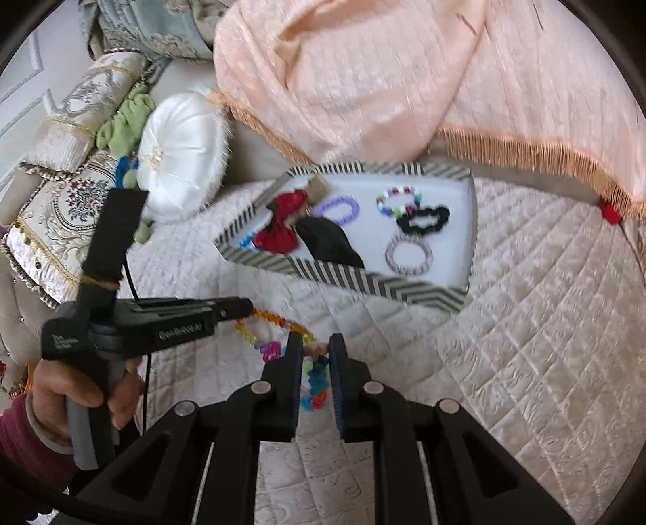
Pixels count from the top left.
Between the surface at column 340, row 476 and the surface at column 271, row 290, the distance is 21.6 centimeters.
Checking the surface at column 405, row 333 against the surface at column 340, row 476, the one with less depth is the surface at column 340, row 476.
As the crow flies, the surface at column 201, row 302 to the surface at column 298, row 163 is 43.6 centimeters.
